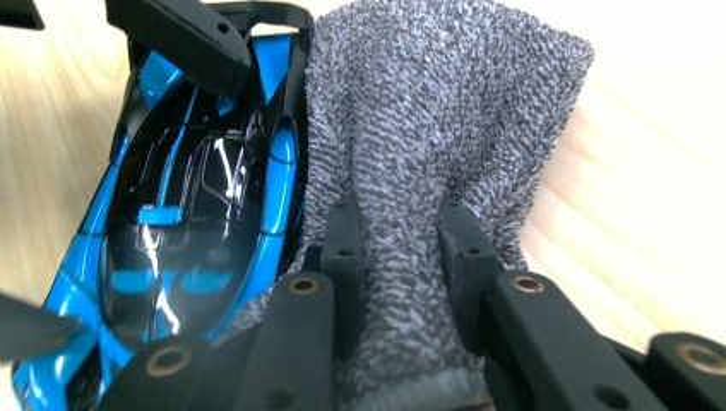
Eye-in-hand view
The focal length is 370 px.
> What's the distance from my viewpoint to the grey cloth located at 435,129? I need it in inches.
3.4
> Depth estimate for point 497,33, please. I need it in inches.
3.7
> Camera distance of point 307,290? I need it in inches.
2.6
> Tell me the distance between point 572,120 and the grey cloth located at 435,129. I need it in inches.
3.4
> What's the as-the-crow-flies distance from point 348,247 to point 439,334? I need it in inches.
0.9
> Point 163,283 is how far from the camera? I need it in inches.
3.8
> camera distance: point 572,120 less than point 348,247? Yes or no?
No
